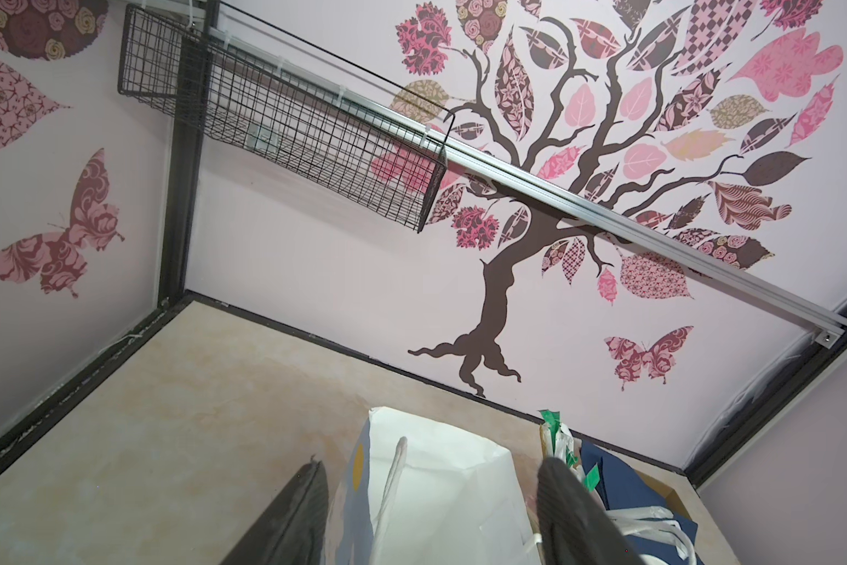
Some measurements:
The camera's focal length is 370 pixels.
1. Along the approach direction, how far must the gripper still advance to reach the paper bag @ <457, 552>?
11.3 cm
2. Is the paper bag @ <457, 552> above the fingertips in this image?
No
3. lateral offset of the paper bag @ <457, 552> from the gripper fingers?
Right 2.6 cm
